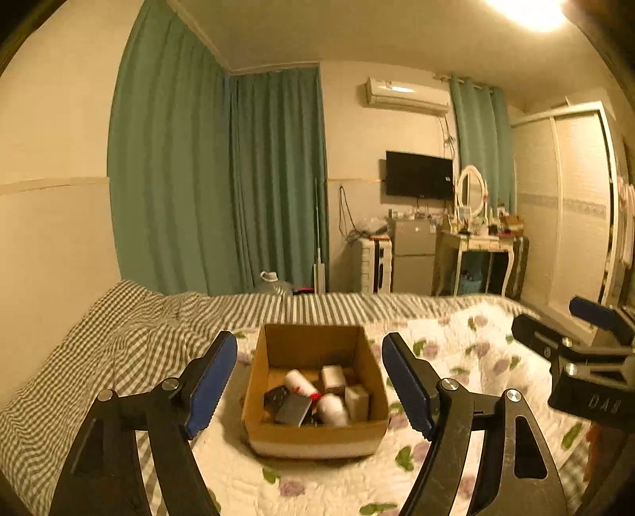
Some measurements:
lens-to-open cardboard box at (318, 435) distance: 245 mm.
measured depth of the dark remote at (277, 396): 381 mm.
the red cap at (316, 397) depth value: 363 mm.
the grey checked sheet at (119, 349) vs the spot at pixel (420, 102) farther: The spot at pixel (420, 102).
